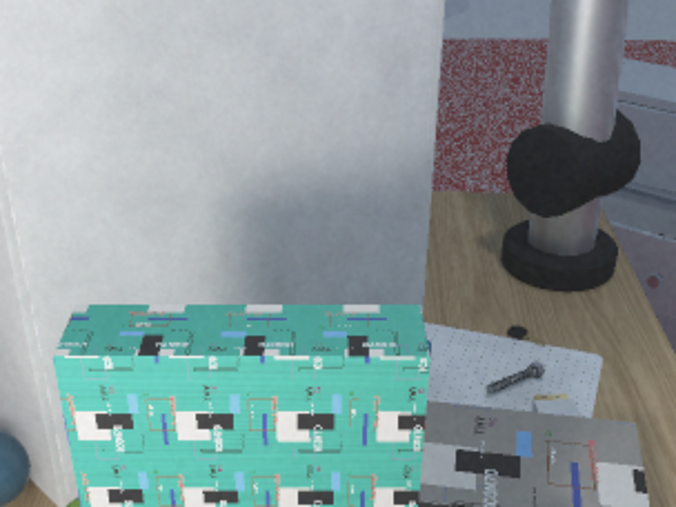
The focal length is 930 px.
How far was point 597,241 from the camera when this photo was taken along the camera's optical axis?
1.144 metres

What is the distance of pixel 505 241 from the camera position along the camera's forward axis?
3.759ft

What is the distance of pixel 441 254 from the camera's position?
118.5 centimetres

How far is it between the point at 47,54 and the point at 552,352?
0.605 m

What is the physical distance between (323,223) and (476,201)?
19.89 inches

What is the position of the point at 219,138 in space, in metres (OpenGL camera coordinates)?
(-0.095, 0.091, -0.749)

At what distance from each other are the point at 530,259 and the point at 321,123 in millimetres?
388

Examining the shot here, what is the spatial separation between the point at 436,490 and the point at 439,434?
0.243 ft

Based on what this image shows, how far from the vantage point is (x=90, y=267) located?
2.300ft

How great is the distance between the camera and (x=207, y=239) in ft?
2.546

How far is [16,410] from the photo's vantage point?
0.762 metres

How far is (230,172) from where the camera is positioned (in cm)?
76.9

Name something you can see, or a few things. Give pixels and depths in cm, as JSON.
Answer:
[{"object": "book", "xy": [534, 472], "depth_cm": 78.1}, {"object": "box", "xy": [250, 503], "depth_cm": 49.8}]

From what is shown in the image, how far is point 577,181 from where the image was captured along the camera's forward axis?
103.0 cm

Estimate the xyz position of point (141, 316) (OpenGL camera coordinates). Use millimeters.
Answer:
(-104, -33, -486)
